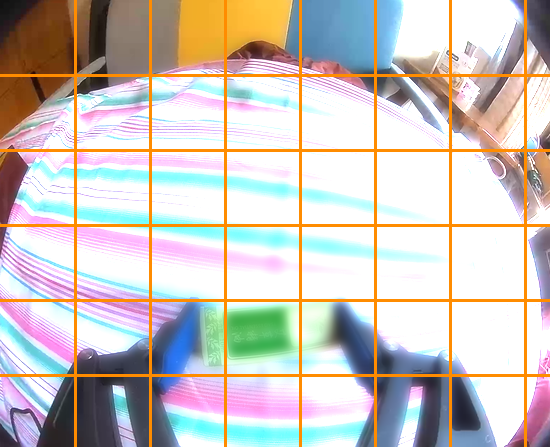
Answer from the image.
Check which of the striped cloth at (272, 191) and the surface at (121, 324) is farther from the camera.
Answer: striped cloth at (272, 191)
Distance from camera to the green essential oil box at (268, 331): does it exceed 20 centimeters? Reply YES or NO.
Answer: NO
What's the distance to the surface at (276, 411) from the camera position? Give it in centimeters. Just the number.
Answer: 9.6
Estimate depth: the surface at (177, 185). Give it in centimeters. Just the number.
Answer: 16.6
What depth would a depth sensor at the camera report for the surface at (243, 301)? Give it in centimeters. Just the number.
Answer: 13.0
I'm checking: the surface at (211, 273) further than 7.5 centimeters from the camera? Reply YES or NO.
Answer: YES
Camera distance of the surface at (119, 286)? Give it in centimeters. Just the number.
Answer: 11.9
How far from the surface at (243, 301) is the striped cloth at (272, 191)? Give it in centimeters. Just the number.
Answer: 8.8
